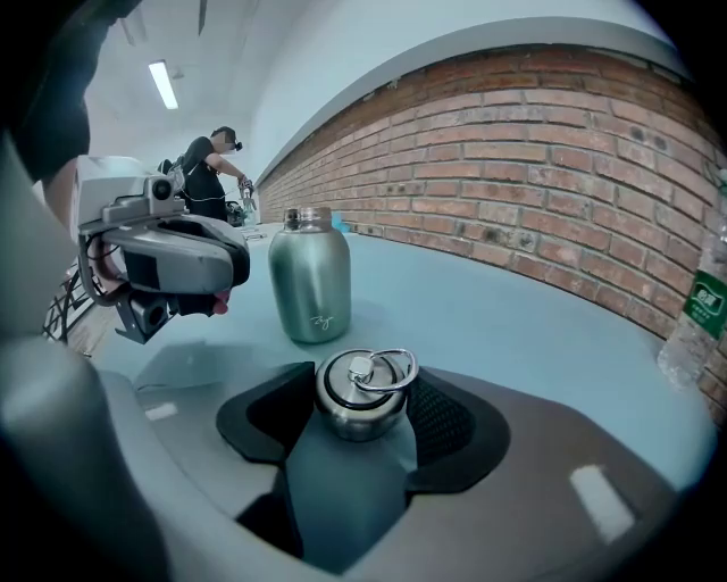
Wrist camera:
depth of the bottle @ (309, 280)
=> 12.3 centimetres or so.
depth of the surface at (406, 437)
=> 8.3 centimetres or so.
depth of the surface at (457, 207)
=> 43.9 centimetres or so.
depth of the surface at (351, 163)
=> 72.1 centimetres or so.
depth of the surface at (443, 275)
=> 33.3 centimetres or so.
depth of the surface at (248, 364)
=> 12.5 centimetres or so.
